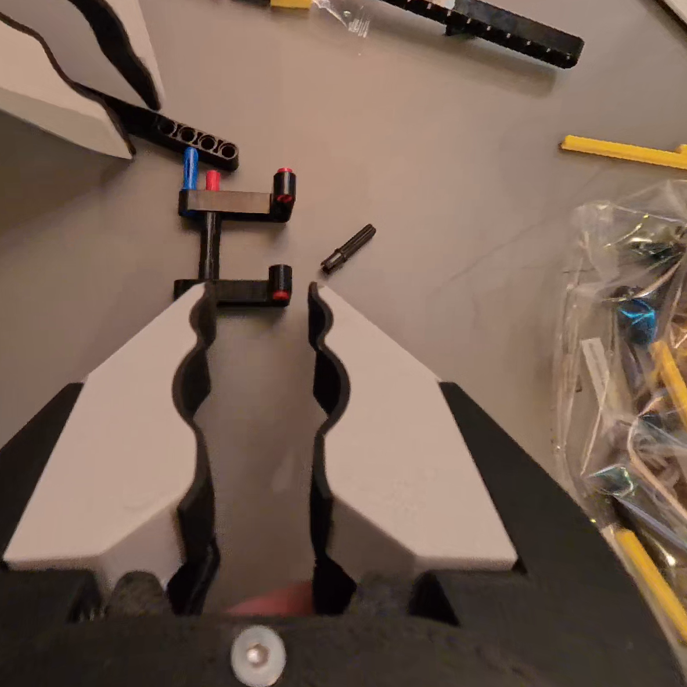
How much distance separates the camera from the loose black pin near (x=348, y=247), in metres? Depth: 0.164 metres.
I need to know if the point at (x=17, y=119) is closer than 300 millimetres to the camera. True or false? True
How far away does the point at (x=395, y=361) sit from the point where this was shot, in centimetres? Approximately 10.3 centimetres.
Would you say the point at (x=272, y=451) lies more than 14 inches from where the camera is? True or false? False
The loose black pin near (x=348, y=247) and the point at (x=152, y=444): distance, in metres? About 0.107 metres.
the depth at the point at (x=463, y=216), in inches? About 7.1 inches from the camera.
